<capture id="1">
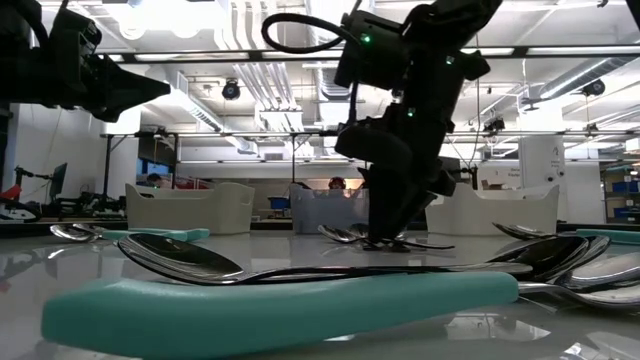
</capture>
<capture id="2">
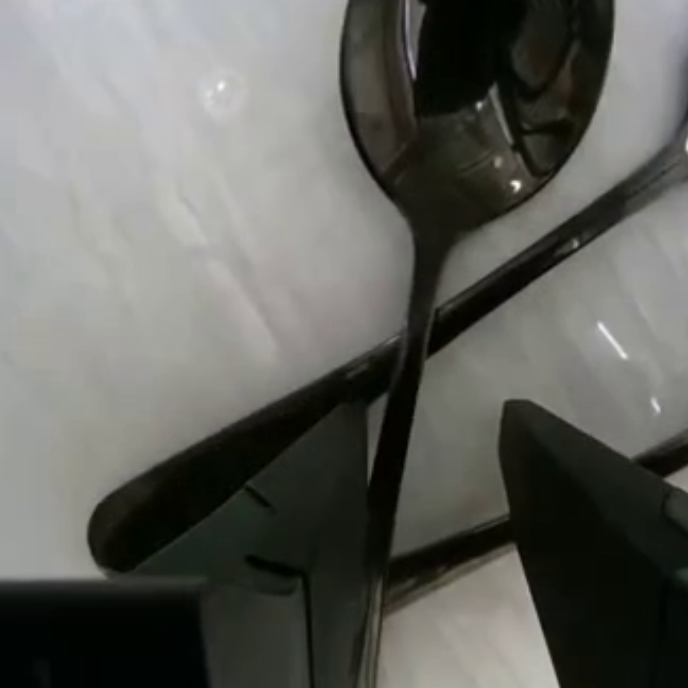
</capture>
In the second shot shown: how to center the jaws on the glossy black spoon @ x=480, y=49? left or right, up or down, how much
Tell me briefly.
Slide 0.2 cm to the right and 5.7 cm up.

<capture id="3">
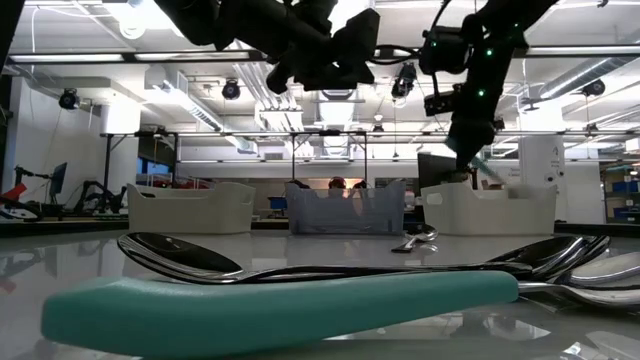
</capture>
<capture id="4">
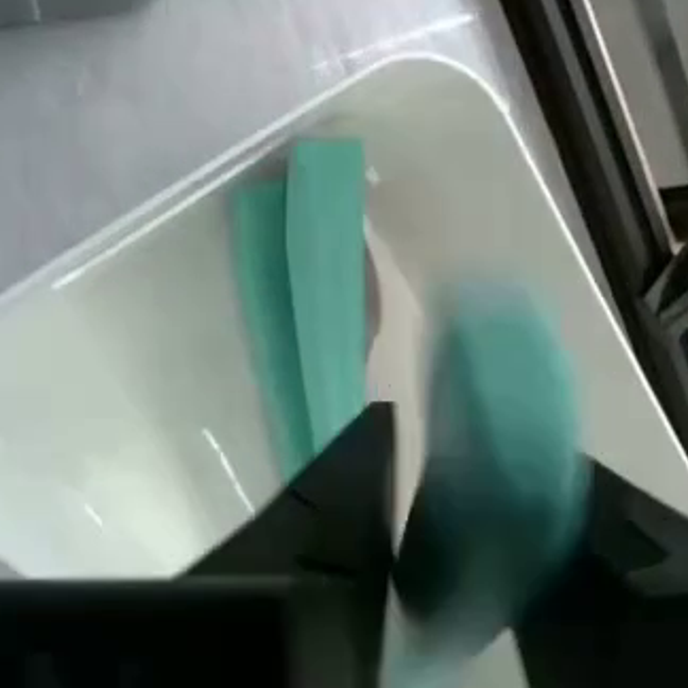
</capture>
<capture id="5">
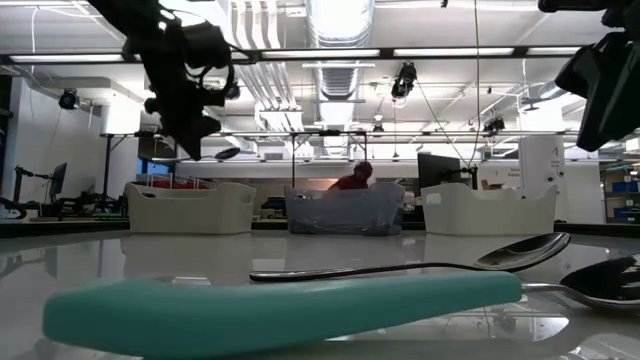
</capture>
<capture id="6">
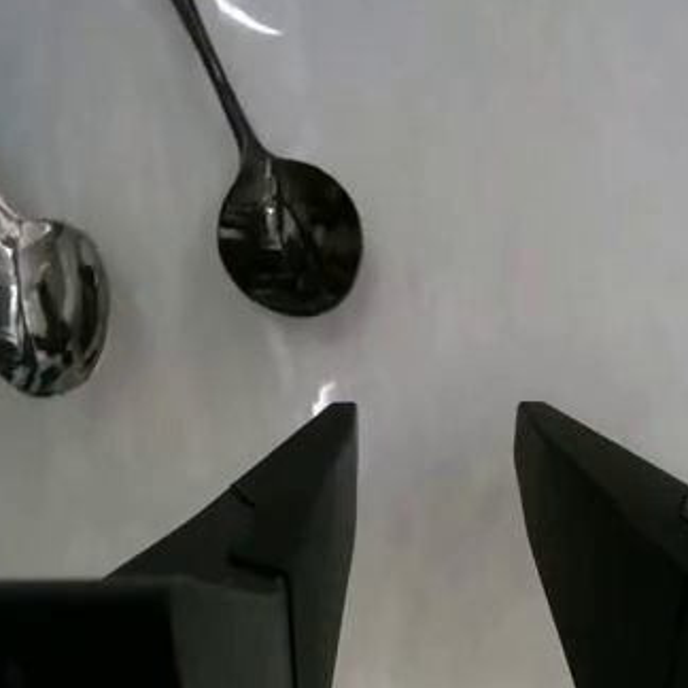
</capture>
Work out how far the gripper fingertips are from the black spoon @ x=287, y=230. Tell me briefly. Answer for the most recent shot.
Approximately 8.5 cm.

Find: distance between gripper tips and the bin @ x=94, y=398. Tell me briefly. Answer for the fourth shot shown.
12.1 cm.

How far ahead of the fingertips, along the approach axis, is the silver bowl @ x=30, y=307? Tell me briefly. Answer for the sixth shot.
That'd be 6.6 cm.

